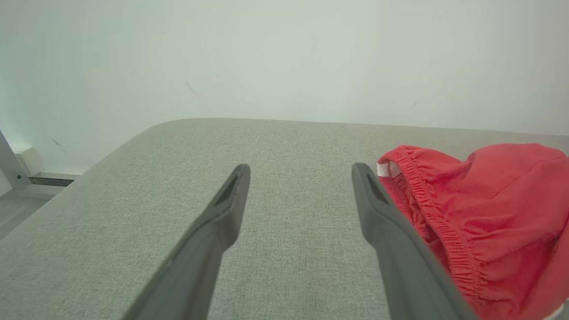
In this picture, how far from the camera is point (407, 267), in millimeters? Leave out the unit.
66
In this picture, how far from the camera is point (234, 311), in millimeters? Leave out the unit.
192
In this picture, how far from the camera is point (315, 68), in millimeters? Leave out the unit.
630
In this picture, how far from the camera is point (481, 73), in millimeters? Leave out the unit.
590
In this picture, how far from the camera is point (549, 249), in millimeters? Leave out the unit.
188
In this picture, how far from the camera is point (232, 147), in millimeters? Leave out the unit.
399
